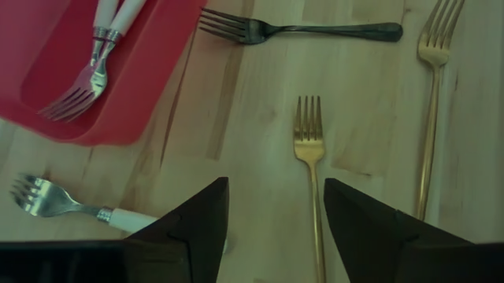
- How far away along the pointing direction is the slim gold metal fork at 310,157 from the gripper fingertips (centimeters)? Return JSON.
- {"result_cm": 9}
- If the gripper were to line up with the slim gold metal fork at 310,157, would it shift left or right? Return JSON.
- {"result": "right"}
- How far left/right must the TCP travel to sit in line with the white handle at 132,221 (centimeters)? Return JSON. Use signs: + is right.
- {"right_cm": -10}
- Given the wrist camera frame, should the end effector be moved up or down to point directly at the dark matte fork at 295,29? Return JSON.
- {"result": "up"}
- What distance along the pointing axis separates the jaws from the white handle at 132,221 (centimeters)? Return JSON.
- {"result_cm": 6}
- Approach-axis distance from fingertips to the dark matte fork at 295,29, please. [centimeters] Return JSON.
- {"result_cm": 14}
